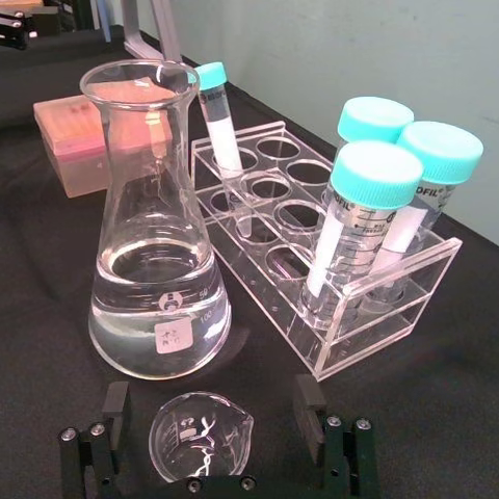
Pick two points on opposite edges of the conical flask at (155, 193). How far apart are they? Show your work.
Actual size ≈ 15.8 cm
Edge pixels: (150, 61), (162, 378)
Size in pixels = sqrt((162 - 150)^2 + (378 - 61)^2) = 317 px
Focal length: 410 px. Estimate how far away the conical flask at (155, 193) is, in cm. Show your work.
Depth = focal length * actual size / size in pixels = 410 * 15.8 / 317 = 20.4 cm
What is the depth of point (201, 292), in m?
0.20
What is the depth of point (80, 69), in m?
0.58
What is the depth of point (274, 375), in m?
0.23
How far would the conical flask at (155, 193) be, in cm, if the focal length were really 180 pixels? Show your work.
Depth = focal length * actual size / size in pixels = 180 * 15.8 / 317 = 9.0 cm
